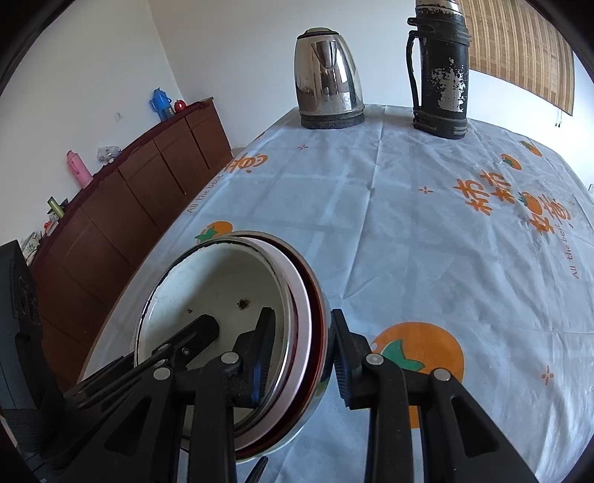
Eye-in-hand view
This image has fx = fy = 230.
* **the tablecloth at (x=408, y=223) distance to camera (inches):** 9.4
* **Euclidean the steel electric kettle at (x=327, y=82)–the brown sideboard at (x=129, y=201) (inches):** 66.6
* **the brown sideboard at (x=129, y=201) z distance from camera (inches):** 53.9
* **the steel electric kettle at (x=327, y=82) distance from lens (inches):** 15.0
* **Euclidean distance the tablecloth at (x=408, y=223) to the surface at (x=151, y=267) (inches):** 13.6
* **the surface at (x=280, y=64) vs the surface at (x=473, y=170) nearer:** surface at (x=473, y=170)
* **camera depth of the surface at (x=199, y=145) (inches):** 73.5
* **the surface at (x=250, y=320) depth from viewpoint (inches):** 5.7
